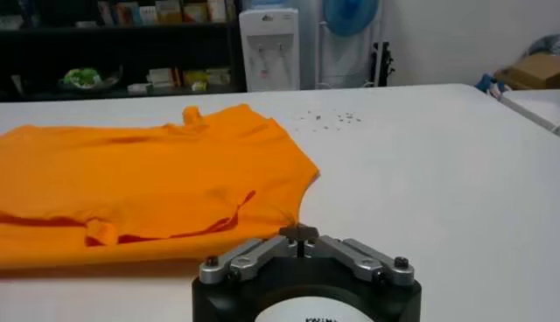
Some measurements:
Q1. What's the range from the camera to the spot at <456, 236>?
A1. 266 mm.

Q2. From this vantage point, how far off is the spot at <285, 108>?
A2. 555 mm.

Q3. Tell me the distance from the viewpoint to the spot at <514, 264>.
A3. 237 mm.

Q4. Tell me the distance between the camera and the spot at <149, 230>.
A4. 289 mm.

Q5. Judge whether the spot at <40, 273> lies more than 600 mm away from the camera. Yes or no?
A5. No.

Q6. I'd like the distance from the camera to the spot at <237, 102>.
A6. 595 mm.

